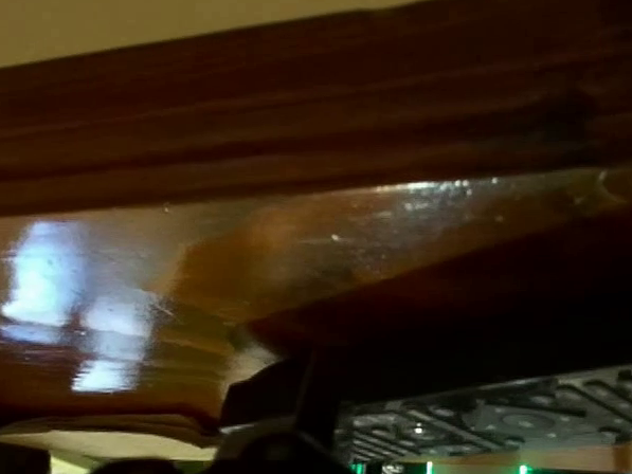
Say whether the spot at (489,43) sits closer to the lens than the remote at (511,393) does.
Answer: Yes
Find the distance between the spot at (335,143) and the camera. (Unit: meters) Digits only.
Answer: 0.164
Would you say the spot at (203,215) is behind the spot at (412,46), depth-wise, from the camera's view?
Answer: Yes
